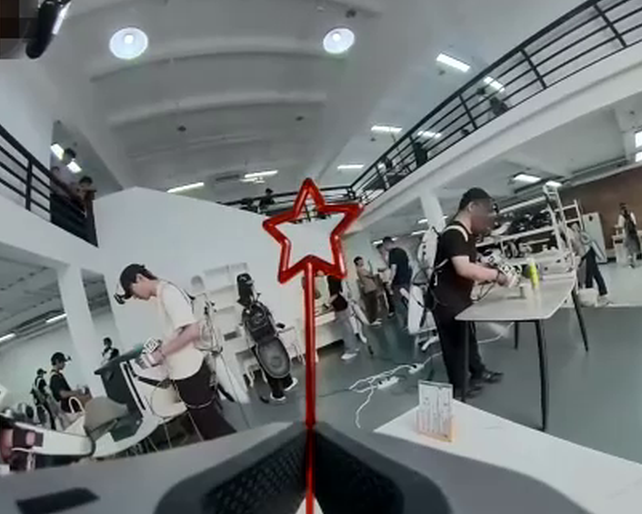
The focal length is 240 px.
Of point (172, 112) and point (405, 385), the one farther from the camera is point (172, 112).
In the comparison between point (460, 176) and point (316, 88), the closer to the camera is point (460, 176).
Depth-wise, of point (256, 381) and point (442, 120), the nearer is point (256, 381).
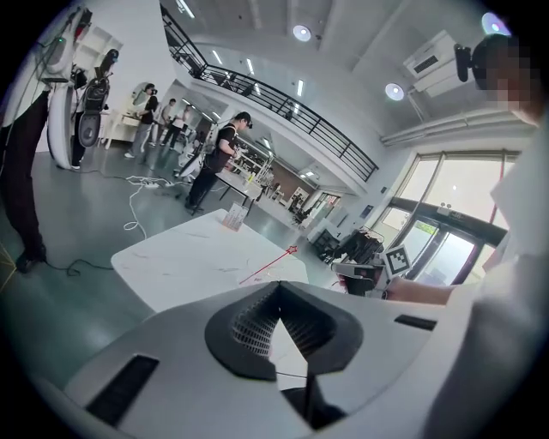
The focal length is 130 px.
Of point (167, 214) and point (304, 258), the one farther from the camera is point (304, 258).
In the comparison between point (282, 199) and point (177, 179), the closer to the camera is point (177, 179).
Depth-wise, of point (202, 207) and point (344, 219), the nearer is point (202, 207).
